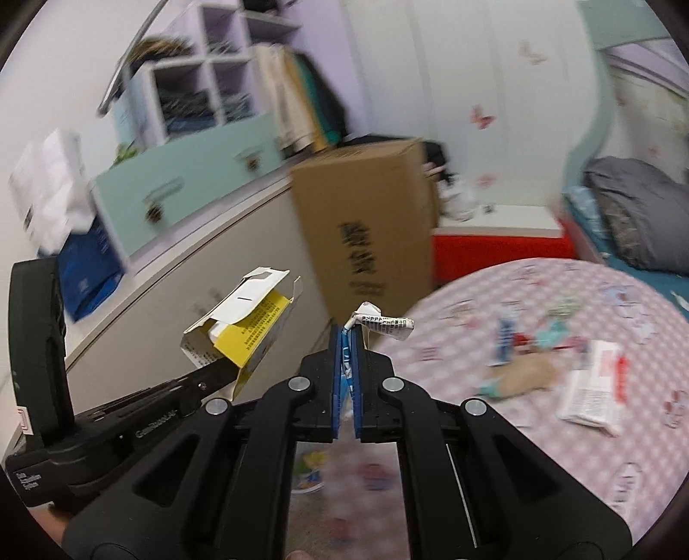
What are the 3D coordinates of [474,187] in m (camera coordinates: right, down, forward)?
(0.709, -0.427, 1.305)

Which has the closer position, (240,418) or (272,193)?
(240,418)

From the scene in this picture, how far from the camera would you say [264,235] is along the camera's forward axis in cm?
85.6

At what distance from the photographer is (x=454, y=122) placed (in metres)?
1.156

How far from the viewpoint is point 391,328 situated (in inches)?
4.75

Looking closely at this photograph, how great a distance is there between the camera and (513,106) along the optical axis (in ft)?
3.171

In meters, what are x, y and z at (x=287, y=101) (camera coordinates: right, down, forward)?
(-0.234, -0.655, 0.903)

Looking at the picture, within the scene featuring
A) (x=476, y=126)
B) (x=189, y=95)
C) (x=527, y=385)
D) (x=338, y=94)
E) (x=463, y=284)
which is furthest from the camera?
(x=338, y=94)

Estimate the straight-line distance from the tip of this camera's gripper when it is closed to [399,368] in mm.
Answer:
172

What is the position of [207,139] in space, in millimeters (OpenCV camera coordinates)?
(-440, -399, 694)

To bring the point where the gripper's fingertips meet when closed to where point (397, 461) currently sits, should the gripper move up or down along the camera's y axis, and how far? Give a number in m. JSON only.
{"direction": "down", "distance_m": 0.135}

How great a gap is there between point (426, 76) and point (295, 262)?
3.712 feet

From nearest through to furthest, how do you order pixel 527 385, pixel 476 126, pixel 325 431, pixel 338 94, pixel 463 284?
pixel 325 431
pixel 527 385
pixel 463 284
pixel 476 126
pixel 338 94

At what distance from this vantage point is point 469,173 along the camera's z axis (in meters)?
1.275

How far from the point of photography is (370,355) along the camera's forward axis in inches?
3.84

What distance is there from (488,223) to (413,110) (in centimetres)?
69.6

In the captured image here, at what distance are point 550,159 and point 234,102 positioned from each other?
1.533 metres

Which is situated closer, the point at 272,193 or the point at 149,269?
the point at 149,269

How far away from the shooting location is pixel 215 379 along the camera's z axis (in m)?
0.132

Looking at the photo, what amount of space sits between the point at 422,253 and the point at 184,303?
2.467 feet

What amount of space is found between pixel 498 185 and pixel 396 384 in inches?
58.81

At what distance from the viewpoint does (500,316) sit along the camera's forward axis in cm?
29.4

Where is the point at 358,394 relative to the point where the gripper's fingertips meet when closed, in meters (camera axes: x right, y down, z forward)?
(0.003, 0.005, -0.051)

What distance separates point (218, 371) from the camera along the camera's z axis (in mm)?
137

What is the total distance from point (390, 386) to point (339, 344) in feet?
0.108

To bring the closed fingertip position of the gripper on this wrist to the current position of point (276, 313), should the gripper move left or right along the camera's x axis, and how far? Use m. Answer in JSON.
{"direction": "left", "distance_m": 0.047}

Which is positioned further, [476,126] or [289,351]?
[476,126]
